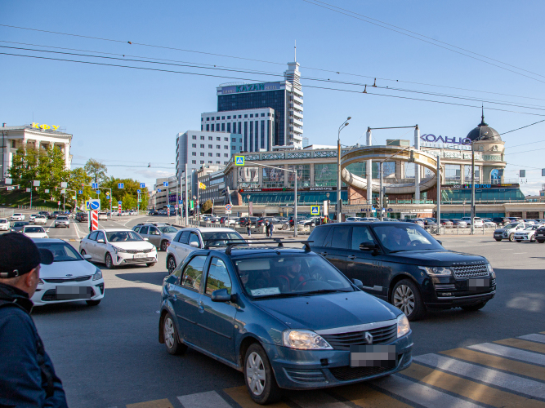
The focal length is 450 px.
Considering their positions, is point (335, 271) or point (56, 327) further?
point (56, 327)

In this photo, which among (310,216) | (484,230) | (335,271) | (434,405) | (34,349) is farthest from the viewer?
(310,216)

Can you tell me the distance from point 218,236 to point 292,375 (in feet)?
37.6

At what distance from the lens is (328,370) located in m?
4.42

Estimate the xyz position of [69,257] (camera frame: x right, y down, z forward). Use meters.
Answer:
(-4.84, 1.27, 10.92)

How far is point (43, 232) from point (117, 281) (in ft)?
69.1

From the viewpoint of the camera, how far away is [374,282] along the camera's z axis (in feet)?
30.2

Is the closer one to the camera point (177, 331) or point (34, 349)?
point (34, 349)

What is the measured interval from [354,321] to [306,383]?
0.80 meters

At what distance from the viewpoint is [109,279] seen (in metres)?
15.2

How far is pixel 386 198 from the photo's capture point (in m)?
49.6

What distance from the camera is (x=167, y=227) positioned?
29.1m

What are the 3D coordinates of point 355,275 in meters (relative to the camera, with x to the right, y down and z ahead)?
(1.76, 1.53, 9.66)

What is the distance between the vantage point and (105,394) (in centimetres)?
511

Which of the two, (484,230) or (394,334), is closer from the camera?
(394,334)

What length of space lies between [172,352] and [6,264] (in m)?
4.79

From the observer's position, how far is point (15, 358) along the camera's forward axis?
1973 millimetres

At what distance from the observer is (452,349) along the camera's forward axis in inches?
260

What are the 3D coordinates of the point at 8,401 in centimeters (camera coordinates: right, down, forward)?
(-111, 83, 193)

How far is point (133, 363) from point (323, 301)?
2.87 metres

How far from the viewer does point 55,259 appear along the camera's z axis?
10.8m

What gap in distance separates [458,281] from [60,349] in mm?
6814

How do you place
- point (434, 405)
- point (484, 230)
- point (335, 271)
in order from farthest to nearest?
point (484, 230) → point (335, 271) → point (434, 405)
